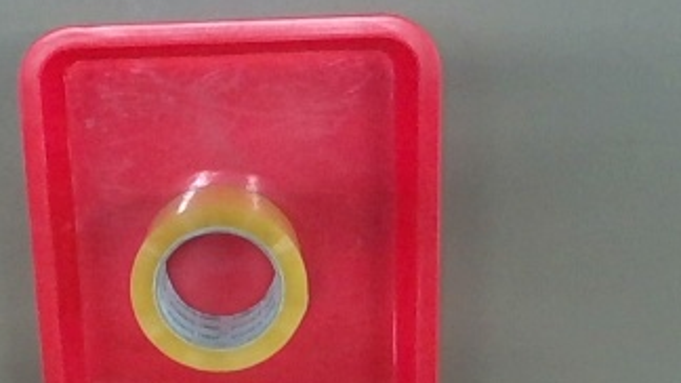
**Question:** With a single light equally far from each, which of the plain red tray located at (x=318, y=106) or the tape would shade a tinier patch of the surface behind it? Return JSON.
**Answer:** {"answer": "the tape"}

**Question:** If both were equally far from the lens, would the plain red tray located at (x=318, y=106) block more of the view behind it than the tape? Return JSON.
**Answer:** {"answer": "yes"}

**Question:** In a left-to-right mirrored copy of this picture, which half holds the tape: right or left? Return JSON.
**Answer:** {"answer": "right"}

